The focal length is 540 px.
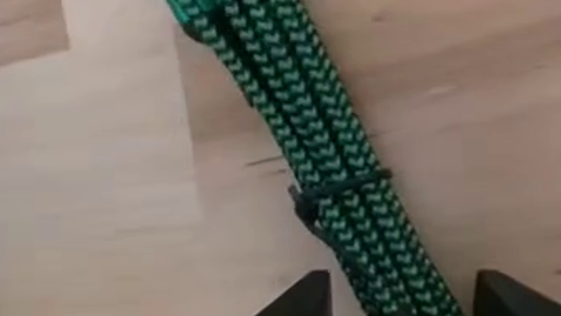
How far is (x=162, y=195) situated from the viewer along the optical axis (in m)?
0.126

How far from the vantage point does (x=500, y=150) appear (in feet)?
0.323

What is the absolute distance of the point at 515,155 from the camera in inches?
3.84

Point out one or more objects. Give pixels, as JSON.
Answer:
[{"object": "green braided USB cable", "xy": [323, 150]}]

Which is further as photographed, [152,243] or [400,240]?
[152,243]

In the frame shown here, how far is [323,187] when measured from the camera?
0.101 m

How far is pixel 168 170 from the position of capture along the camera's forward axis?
0.125 m

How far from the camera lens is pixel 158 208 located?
0.126 metres

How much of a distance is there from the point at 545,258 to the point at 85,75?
10.7 cm

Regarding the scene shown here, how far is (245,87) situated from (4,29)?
0.069 meters

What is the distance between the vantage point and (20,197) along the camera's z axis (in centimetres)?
14.0

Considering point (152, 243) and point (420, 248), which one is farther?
point (152, 243)

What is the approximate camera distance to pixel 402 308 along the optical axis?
97mm

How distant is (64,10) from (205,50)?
0.037 m

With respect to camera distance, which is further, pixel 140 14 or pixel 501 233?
pixel 140 14

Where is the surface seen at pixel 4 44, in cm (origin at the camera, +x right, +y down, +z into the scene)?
(-6.4, -2.6, 13.9)

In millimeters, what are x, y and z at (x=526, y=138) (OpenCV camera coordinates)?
(46, -4, 97)

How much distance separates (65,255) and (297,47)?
77mm
